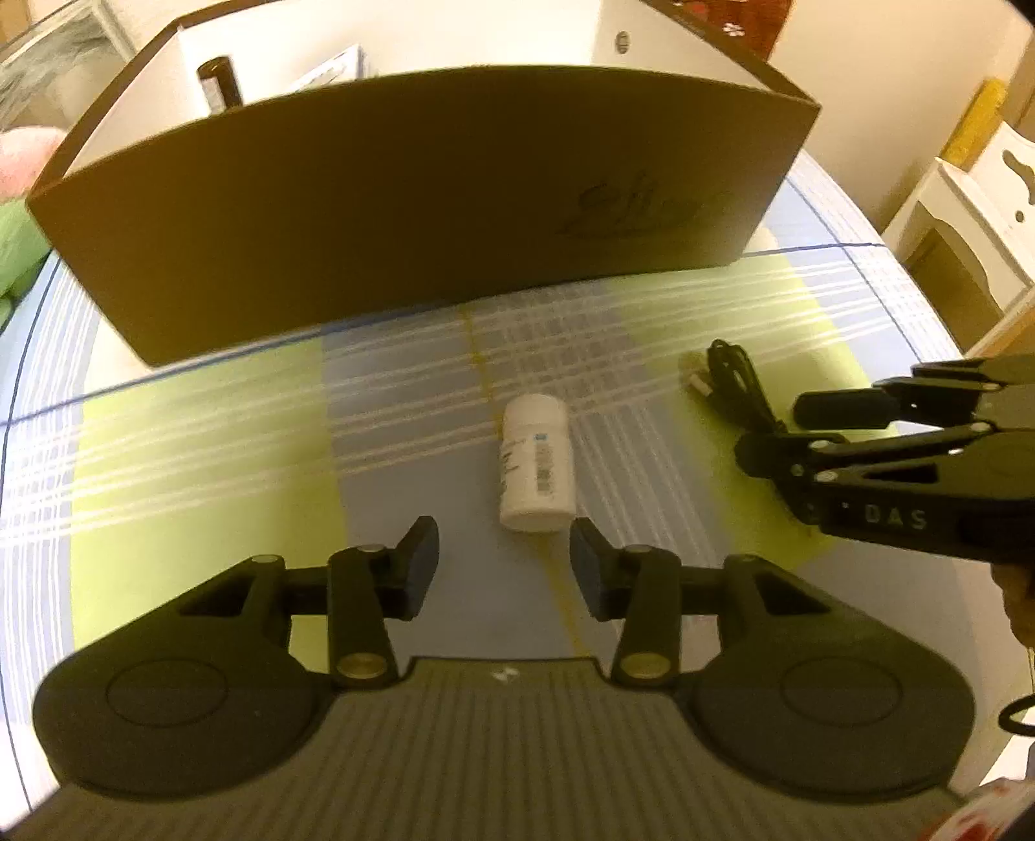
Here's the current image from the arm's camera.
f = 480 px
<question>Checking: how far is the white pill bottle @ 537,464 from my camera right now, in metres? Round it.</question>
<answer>0.17 m from the camera.</answer>
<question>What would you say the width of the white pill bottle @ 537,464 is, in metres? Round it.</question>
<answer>Approximately 0.03 m.</answer>
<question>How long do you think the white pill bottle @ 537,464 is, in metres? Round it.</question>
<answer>It's 0.05 m long.</answer>
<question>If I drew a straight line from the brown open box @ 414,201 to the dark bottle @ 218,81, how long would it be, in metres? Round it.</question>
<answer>Around 0.19 m, point to point.</answer>
